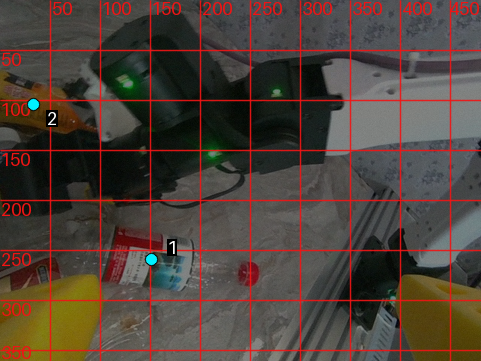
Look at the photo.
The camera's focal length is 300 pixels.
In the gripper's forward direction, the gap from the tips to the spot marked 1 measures 180 mm.
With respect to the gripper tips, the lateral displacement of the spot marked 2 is 261 mm to the left.
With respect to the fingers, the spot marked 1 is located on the left.
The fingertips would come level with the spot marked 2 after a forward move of 287 mm.
